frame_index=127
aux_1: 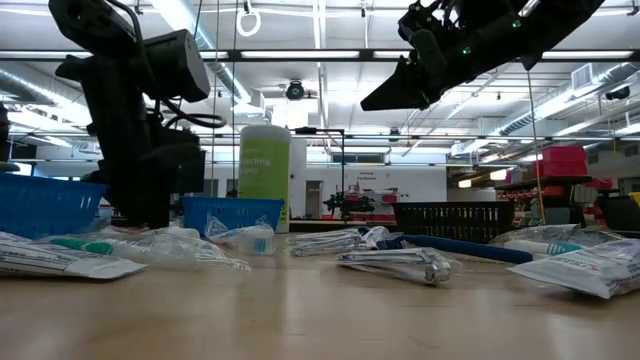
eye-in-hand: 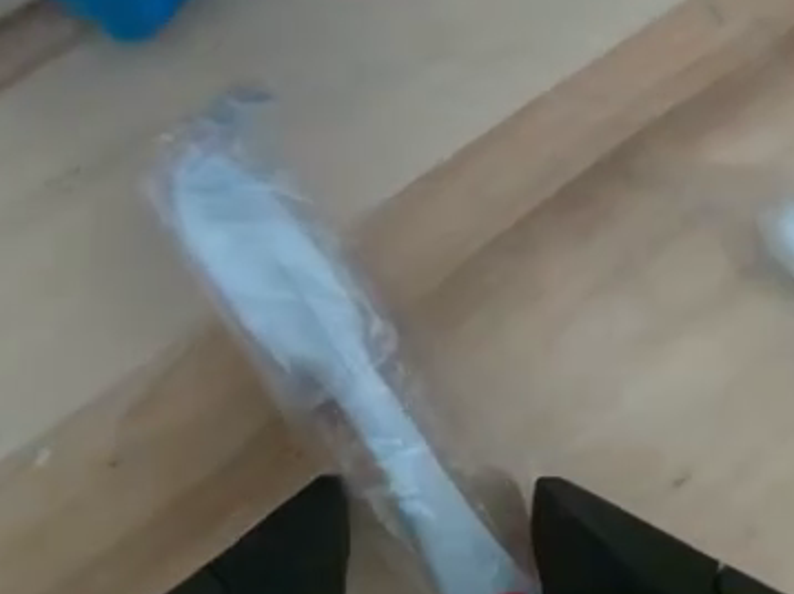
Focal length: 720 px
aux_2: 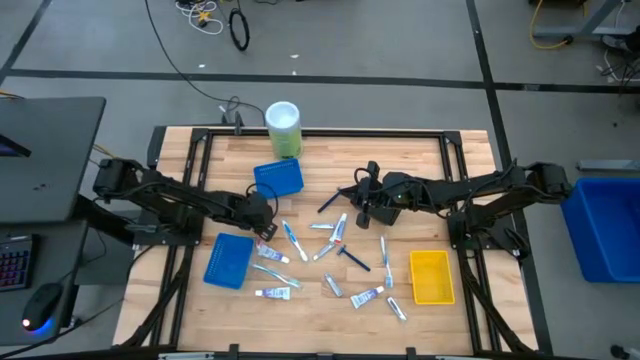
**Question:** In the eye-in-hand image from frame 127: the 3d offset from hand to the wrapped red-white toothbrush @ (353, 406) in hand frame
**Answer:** 14 mm to the left, 19 mm up and 2 mm back, gripper frame.

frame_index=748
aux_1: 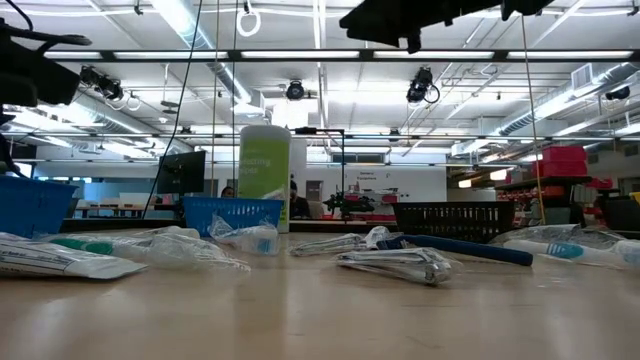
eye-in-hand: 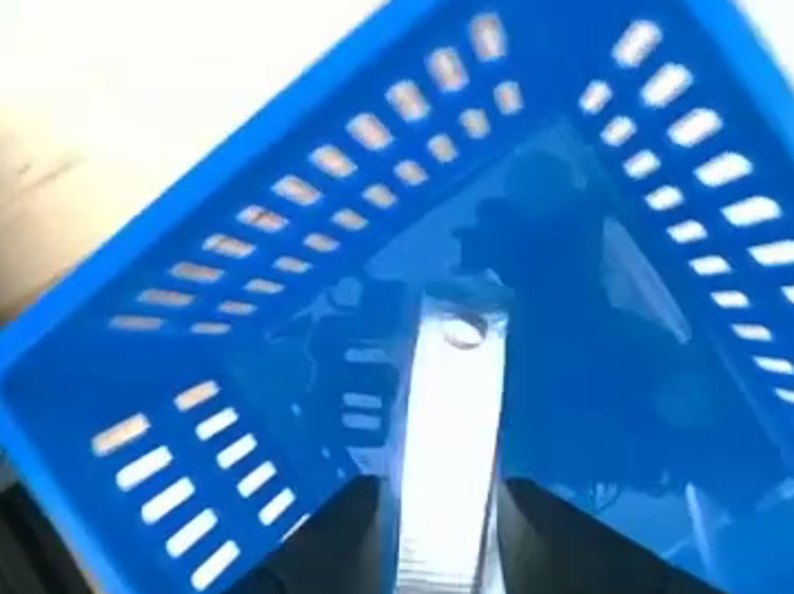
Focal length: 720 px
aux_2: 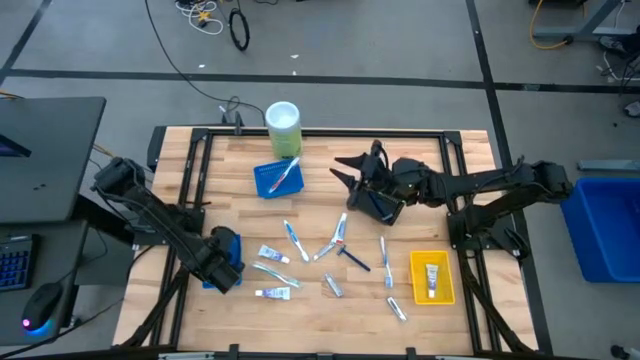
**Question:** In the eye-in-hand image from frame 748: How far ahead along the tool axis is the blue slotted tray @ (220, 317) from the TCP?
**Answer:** Around 35 mm to go.

